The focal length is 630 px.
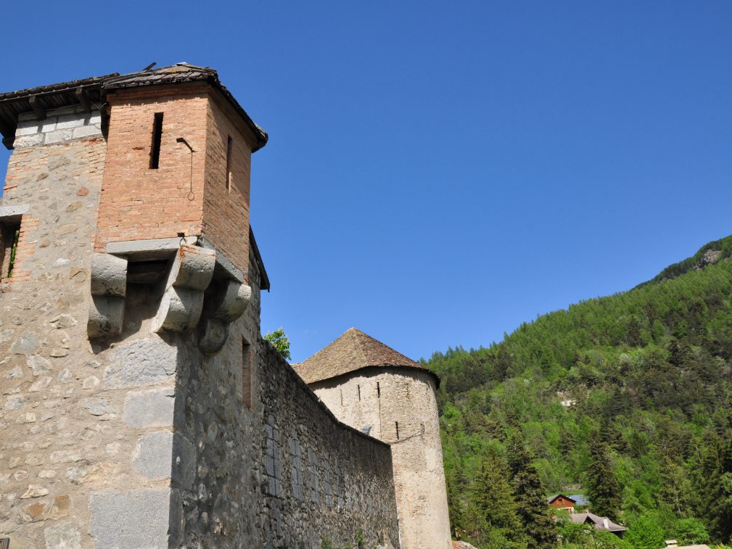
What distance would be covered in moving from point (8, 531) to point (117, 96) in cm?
471

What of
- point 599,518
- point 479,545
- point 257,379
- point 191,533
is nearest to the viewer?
point 191,533

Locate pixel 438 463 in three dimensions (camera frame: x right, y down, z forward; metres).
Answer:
(3.08, 8.07, 26.99)

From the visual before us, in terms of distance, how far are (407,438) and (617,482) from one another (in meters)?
54.0

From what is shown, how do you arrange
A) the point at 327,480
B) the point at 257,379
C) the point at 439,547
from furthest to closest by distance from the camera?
the point at 439,547 → the point at 327,480 → the point at 257,379

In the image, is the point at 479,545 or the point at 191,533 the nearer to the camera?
the point at 191,533

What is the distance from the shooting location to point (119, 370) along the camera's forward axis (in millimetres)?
6402

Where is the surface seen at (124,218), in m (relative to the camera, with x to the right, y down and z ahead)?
(-2.56, -0.59, 6.70)

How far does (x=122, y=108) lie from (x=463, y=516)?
4305 cm

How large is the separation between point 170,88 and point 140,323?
281 cm

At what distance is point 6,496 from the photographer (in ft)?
19.6

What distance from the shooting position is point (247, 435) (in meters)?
8.45

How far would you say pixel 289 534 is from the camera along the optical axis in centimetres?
1137

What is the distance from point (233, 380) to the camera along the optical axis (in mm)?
8137

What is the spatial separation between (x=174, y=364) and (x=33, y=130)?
3729 mm

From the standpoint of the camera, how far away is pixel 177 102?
7.38 metres

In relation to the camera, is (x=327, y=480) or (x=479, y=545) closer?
(x=327, y=480)

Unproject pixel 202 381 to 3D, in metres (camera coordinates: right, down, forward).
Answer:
(-1.82, 1.20, 7.06)

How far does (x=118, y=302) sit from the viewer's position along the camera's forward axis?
6.53m

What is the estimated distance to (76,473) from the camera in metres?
6.00

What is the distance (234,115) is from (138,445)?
13.7 ft

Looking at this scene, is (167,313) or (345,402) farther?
(345,402)

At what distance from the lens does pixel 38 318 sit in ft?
22.0
